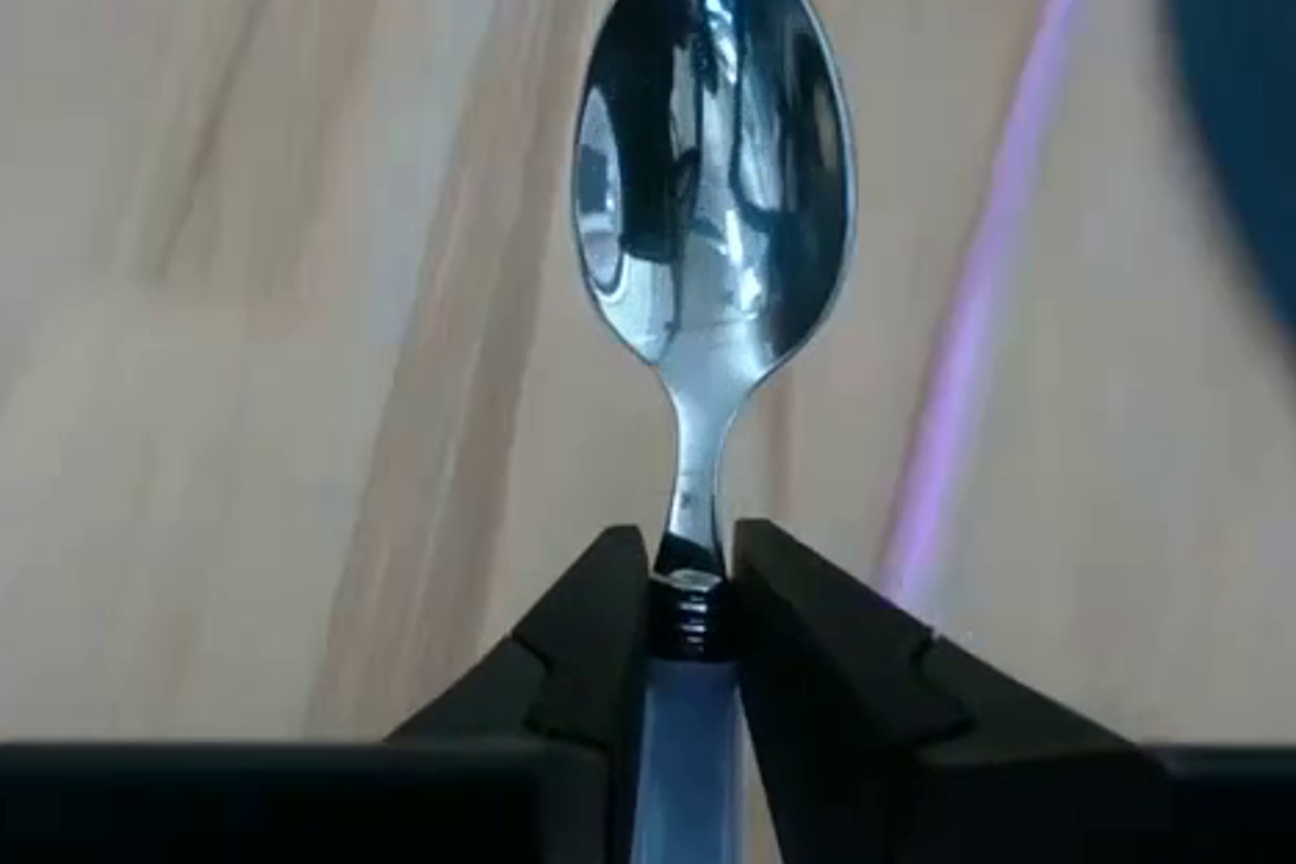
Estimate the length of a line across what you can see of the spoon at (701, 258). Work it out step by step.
Physical size ≈ 3.2 cm
Edges: (580, 258), (846, 258)
Apparent size = 846 − 580 = 266 px
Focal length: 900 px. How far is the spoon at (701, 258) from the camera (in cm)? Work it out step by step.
Distance = focal length × physical size / apparent size = 900 × 3.2 / 266 = 10.8 cm
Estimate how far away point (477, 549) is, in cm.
15.0
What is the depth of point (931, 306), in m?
0.163
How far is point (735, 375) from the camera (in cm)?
10.8
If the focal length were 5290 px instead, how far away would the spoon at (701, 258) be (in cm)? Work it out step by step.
Distance = focal length × physical size / apparent size = 5290 × 3.2 / 266 = 63.6 cm
